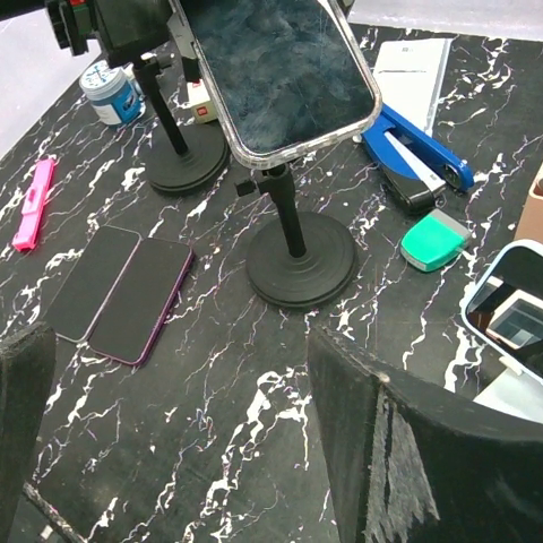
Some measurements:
With only leftward moves allowed in the camera's view, which of the phone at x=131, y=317 or the blue stapler should be moved to close the gap between them?
the blue stapler
If a hook dragged the blue stapler horizontally until it lined up with the picture's centre, would it move left or right?
left
If someone blew on the phone from the side facing away from the middle of the photo, which way would it drift in the image, right or left?
right
